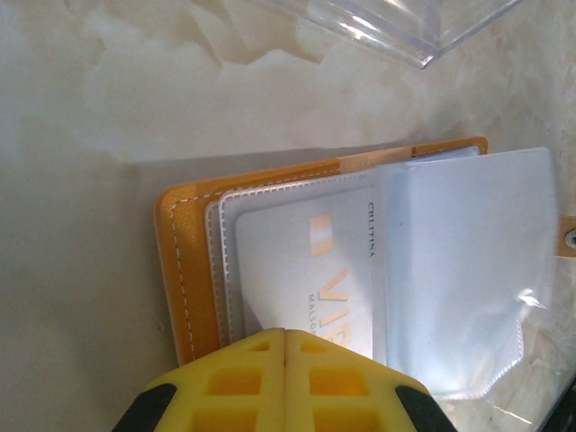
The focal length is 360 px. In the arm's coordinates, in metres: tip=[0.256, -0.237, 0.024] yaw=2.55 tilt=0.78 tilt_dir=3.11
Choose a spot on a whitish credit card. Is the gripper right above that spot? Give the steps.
Whitish credit card: pixel (297, 261)
Where the gripper would land: (259, 335)
Offset right in the image ~ 0.006 m
Offset up in the image ~ 0.022 m
Image right, in the arm's axes = (cos(yaw), sin(yaw)) = (cos(2.55), sin(2.55)) = (-0.830, 0.558)
Image up, in the arm's axes = (-sin(yaw), cos(yaw)) = (-0.558, -0.830)
Move = offset right * image right + offset up * image up = 0.006 * (-0.830, 0.558) + 0.022 * (-0.558, -0.830) = (-0.017, -0.015) m
Target = tip + move = (0.256, -0.237) + (-0.017, -0.015) = (0.239, -0.252) m
Length of the move = sqrt((-0.017)**2 + (-0.015)**2) = 0.023 m
Lined up (within 0.02 m)? 0.023 >= 0.02, so no
